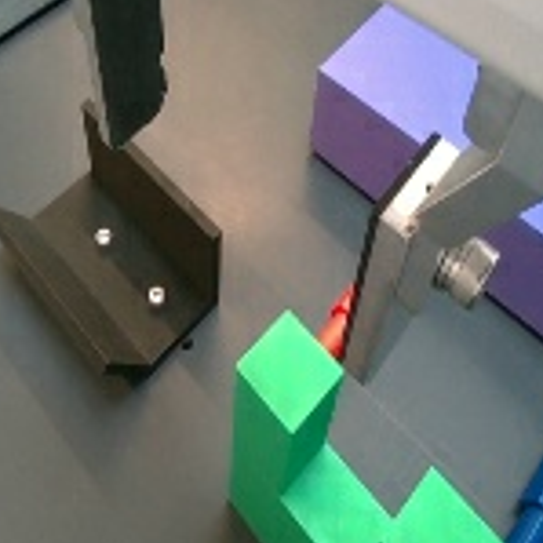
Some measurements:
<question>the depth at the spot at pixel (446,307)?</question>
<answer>365 millimetres</answer>
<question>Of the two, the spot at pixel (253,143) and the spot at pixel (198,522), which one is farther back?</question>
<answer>the spot at pixel (253,143)</answer>
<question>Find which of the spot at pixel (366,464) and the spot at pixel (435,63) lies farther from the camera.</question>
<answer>the spot at pixel (435,63)</answer>
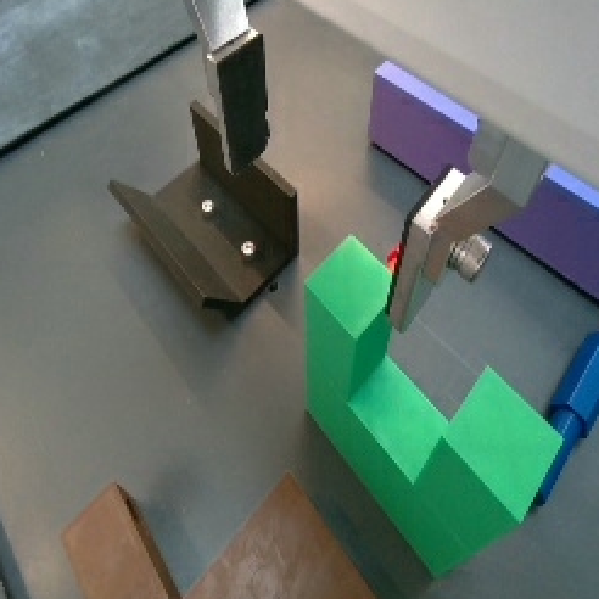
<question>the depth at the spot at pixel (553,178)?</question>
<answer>253 millimetres</answer>
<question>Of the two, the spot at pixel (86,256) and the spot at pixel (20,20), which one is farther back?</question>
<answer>the spot at pixel (20,20)</answer>
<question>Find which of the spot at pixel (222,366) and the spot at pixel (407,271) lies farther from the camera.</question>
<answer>the spot at pixel (222,366)</answer>
